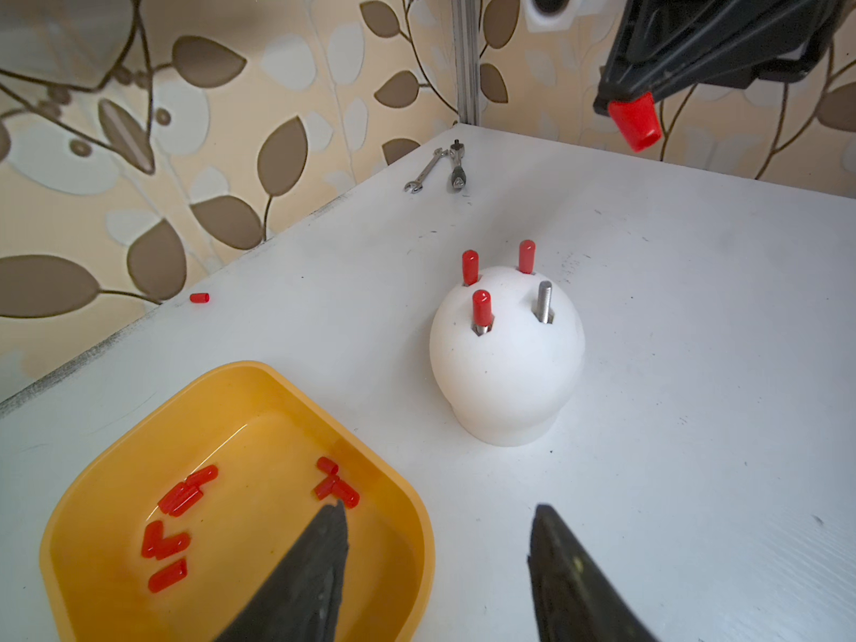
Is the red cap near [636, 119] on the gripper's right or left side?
Easy: right.

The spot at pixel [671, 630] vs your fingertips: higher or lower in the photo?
In the photo, the spot at pixel [671, 630] appears lower than the fingertips.

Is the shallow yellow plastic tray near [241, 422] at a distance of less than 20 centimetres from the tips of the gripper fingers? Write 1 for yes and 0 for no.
0

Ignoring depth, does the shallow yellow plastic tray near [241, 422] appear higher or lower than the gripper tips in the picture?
In the picture, the shallow yellow plastic tray near [241, 422] appears higher than the gripper tips.

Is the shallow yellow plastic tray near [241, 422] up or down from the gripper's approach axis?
You'd move down.

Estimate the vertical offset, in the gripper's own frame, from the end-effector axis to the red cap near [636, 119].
Shift 9.0 centimetres up.

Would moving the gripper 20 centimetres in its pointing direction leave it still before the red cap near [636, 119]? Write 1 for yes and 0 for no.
0

